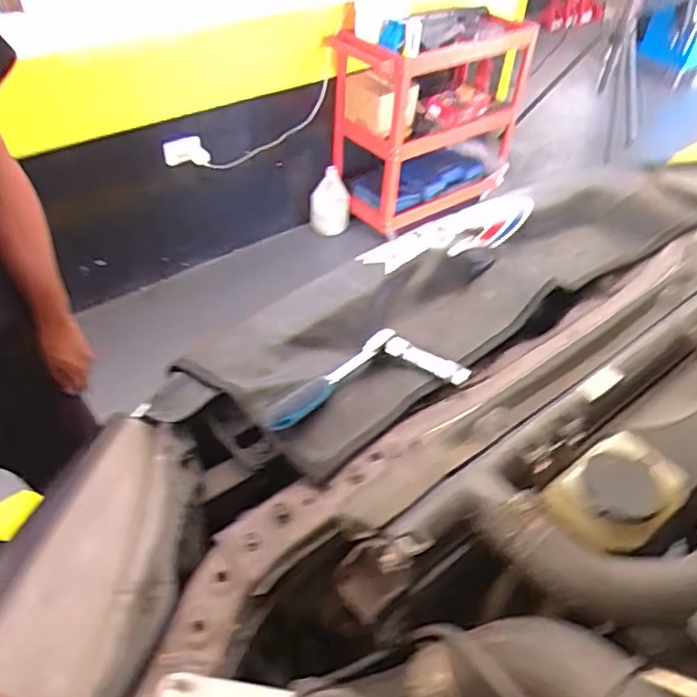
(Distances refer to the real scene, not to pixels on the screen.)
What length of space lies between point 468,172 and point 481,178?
0.291ft

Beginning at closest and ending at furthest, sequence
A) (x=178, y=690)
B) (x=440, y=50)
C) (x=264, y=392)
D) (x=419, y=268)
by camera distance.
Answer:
1. (x=178, y=690)
2. (x=264, y=392)
3. (x=419, y=268)
4. (x=440, y=50)

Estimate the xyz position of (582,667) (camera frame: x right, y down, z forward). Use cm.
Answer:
(15.2, 20.7, 38.7)

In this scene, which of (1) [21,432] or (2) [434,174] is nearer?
(1) [21,432]

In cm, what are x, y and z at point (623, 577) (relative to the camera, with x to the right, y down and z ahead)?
(20.7, 17.2, 44.9)

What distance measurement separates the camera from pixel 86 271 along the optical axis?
6.988 ft

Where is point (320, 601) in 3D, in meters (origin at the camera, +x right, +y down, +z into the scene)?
(-0.026, 0.238, 0.562)

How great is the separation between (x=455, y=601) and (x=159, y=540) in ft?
0.848

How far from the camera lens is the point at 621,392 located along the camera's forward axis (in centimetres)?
61.4

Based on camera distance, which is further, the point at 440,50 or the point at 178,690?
the point at 440,50

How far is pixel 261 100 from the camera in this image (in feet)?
7.135

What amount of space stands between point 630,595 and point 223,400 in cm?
37.9

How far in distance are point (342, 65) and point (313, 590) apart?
2169 millimetres

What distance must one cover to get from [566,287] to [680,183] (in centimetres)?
36.9

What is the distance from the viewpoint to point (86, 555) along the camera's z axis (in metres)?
0.470

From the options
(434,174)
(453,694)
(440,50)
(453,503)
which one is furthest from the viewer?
(434,174)

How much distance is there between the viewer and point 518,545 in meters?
0.477

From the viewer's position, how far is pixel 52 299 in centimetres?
84.8

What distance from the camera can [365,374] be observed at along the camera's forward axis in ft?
2.035

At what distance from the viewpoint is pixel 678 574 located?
45.9 cm

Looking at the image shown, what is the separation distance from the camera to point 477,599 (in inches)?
20.76

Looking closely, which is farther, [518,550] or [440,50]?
[440,50]

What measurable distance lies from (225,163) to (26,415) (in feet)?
4.888
